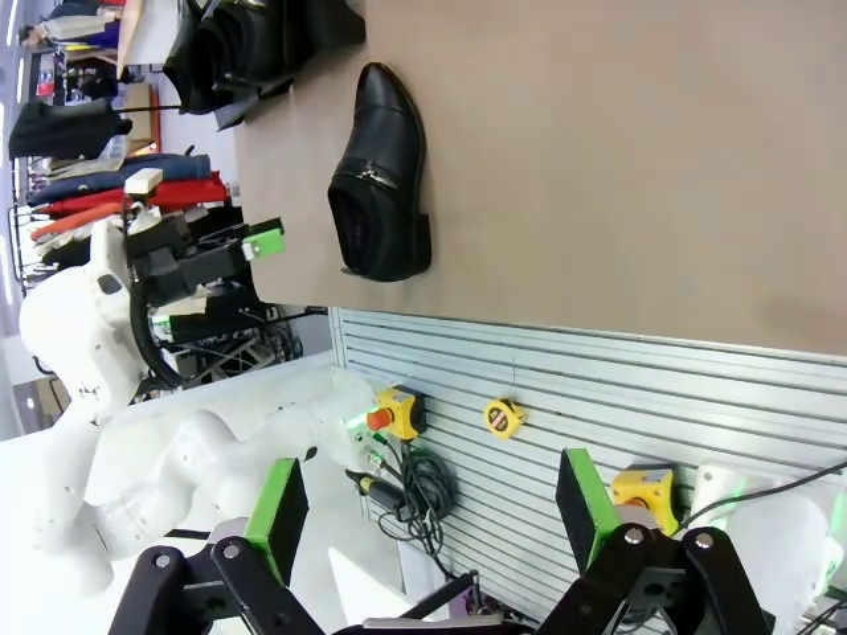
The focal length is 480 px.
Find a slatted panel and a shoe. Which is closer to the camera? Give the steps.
Slatted panel: at (596, 384), depth ≈ 60.1 cm
Shoe: at (385, 179), depth ≈ 51.7 cm
Comparison: 51.7 < 60.1
Closer to the camera: shoe
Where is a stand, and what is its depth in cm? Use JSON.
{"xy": [252, 105], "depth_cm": 73.9}
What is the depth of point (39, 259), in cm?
144.1
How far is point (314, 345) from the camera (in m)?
3.024
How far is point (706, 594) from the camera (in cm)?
7.8
